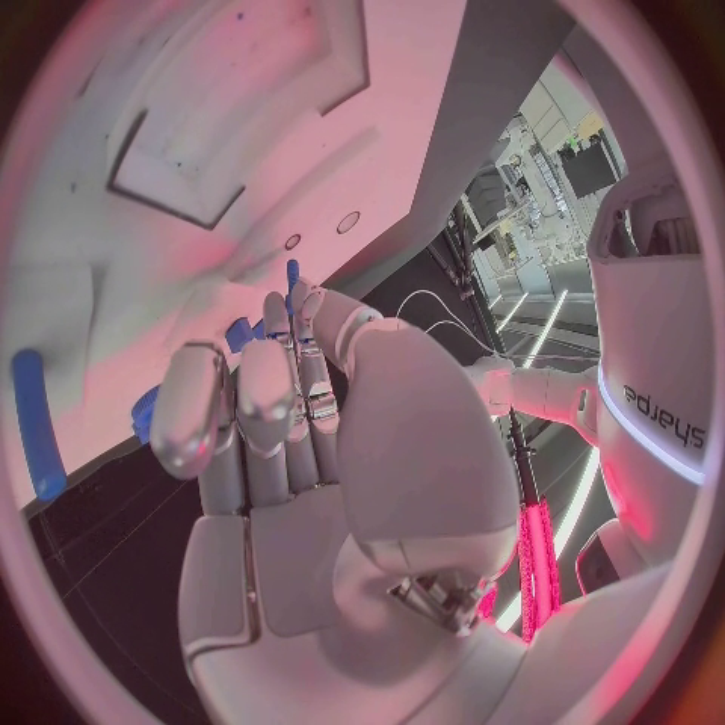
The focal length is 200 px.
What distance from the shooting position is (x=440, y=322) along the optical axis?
64.3 cm

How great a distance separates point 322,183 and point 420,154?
0.096 meters

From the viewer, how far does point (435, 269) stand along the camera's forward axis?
0.652 meters

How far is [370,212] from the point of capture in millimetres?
170

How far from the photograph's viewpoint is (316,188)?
0.097m

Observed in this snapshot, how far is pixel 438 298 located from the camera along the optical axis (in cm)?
64.6

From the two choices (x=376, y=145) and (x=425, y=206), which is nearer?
(x=376, y=145)

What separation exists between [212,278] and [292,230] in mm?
55

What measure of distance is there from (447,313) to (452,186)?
45.0cm

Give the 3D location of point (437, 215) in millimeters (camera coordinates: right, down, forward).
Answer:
(162, -231, 343)

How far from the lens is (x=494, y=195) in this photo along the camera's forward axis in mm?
1269

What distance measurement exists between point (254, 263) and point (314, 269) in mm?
89

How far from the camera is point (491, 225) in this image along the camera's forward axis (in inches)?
87.27

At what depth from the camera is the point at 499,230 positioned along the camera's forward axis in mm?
2394

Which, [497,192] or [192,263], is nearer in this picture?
[192,263]

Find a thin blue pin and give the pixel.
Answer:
(290,278)

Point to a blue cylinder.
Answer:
(37, 441)

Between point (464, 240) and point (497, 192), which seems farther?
point (497, 192)

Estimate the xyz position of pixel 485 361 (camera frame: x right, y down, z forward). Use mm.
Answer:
(319, 0, 437)
